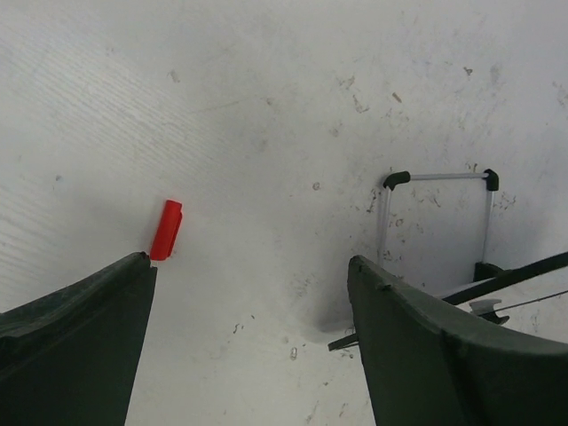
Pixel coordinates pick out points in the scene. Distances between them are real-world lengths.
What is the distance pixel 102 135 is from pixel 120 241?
70 mm

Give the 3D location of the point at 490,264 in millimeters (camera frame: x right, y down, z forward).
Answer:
(222, 56, 425)

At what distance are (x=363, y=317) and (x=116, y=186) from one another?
187mm

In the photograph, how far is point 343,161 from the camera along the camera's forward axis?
324 mm

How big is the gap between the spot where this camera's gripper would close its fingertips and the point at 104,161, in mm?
145

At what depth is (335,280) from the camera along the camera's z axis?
33.9 cm

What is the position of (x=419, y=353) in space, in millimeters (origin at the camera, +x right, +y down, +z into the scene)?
(28, 29, 80)

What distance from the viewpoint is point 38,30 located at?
21.2 centimetres

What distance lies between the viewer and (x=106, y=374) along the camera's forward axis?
102 millimetres

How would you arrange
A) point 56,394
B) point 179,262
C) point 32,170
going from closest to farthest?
1. point 56,394
2. point 32,170
3. point 179,262

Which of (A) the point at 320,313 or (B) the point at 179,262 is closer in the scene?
(B) the point at 179,262

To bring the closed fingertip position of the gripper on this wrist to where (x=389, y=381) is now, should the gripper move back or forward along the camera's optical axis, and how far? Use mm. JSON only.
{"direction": "back", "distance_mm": 49}

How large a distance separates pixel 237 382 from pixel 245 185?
16.2 cm

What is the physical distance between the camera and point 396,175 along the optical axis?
33.7 centimetres

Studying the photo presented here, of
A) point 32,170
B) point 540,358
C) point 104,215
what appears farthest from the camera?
point 104,215

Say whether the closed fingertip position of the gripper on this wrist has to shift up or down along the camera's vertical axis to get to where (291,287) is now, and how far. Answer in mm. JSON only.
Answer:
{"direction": "down", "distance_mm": 43}

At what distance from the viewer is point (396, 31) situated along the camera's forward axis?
330 millimetres

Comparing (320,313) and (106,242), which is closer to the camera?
(106,242)

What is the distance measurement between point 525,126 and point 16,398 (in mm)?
496

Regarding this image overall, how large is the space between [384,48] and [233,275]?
0.23m

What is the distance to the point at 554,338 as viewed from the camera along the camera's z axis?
1.731 feet

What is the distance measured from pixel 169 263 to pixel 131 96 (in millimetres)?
115

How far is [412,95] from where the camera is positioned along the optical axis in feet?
1.14

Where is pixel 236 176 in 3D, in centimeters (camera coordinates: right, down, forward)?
(-3.5, -2.7, 28.2)

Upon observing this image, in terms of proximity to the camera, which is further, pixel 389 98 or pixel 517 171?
pixel 517 171

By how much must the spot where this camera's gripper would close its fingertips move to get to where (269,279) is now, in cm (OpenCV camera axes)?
(0.2, 3.4, 15.9)

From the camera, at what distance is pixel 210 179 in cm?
27.3
